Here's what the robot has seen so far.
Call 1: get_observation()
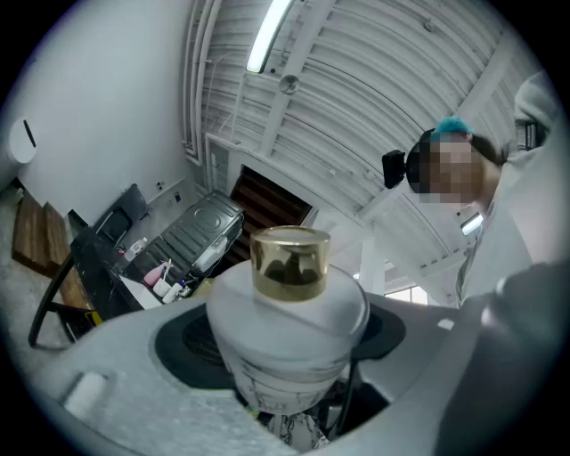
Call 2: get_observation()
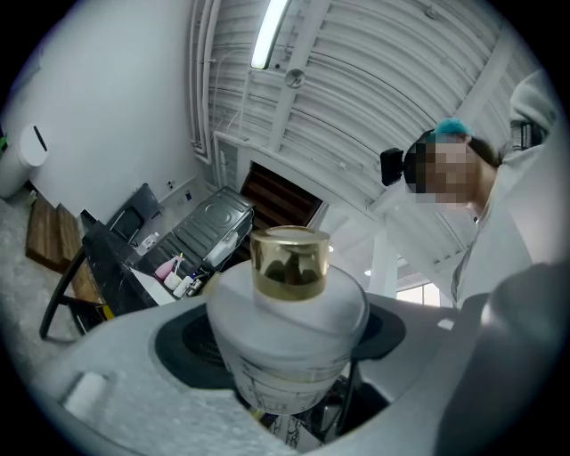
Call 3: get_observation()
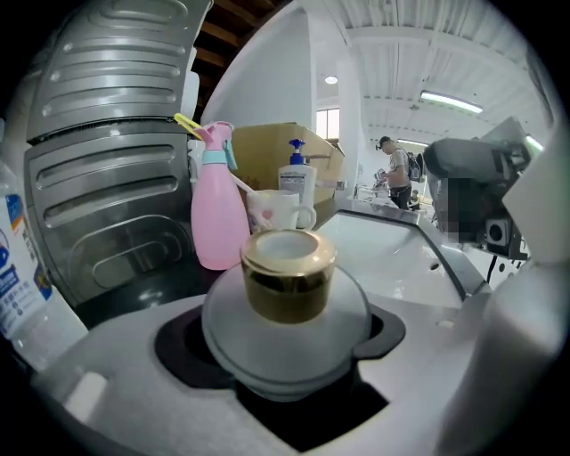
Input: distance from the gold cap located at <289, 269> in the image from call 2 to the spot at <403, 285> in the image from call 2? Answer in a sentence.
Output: The spot at <403, 285> in the image from call 2 lies at a distance from the gold cap located at <289, 269> in the image from call 2 of about 5.07 metres.
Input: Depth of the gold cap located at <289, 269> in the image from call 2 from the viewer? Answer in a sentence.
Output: Seen from the camera, the gold cap located at <289, 269> in the image from call 2 lies at a depth of 0.07 metres.
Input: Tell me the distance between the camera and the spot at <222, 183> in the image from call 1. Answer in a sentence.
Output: The depth of the spot at <222, 183> in the image from call 1 is 2.77 metres.
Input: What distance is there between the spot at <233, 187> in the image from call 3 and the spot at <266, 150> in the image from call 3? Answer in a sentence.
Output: From the spot at <233, 187> in the image from call 3 to the spot at <266, 150> in the image from call 3 it is 0.31 metres.
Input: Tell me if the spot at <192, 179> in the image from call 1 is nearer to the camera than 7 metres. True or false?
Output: true
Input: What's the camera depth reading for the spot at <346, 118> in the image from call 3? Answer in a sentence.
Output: The spot at <346, 118> in the image from call 3 appears at a camera distance of 1.32 metres.
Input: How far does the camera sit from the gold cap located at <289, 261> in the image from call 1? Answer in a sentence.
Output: The depth of the gold cap located at <289, 261> in the image from call 1 is 0.07 metres.
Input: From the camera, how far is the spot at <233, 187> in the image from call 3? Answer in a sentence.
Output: Seen from the camera, the spot at <233, 187> in the image from call 3 lies at a depth of 0.17 metres.
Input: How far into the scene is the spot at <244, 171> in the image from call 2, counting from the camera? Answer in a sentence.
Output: Measured from the camera, the spot at <244, 171> in the image from call 2 is 2.24 metres away.
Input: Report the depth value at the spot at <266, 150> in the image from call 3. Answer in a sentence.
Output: Looking through the camera, the spot at <266, 150> in the image from call 3 is about 0.41 metres away.
